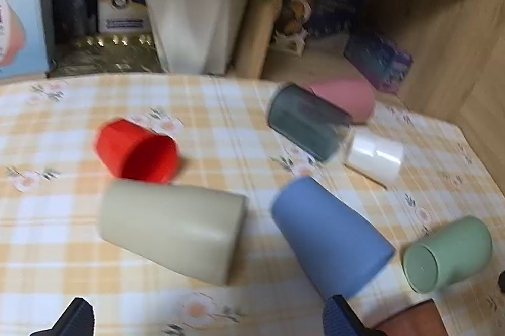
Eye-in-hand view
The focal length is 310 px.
To grasp the beige cup at column 184, row 229, the gripper must open about 6.0cm.
Looking at the red cup at column 150, row 163 and the beige cup at column 184, row 229, what sits nearer the lens is the beige cup.
